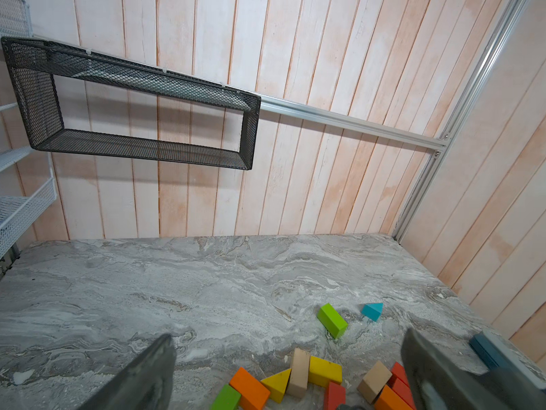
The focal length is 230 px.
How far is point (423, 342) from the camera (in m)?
0.081
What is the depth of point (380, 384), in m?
0.388
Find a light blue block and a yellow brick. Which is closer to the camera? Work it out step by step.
Light blue block: at (372, 309), depth ≈ 53.3 cm
Yellow brick: at (325, 372), depth ≈ 38.5 cm
Depths: 38.5 < 53.3
Closer to the camera: yellow brick
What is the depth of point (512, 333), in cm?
65.8
